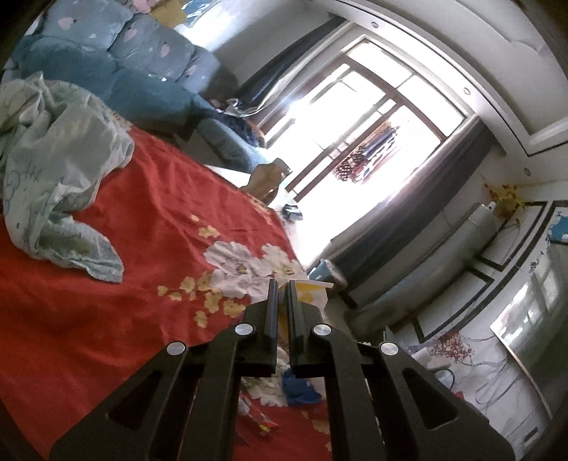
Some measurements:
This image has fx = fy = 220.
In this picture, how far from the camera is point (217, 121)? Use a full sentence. The camera depth at point (217, 121) is 5.7 feet.
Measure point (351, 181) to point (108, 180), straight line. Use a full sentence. As the crow flies, point (351, 181) to point (108, 180) is 9.7 feet.
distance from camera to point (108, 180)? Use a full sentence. The range from the camera to point (108, 180) is 0.8 feet.
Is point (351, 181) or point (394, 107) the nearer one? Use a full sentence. Between point (351, 181) and point (394, 107), the one closer to the camera is point (394, 107).
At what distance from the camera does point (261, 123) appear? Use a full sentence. Judging by eye, point (261, 123) is 8.2 feet from the camera.
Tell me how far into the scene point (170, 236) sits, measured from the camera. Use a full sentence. The estimated depth of point (170, 236) from the camera is 0.9 feet.
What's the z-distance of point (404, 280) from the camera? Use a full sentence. The distance between the lens and point (404, 280) is 5.7 feet.
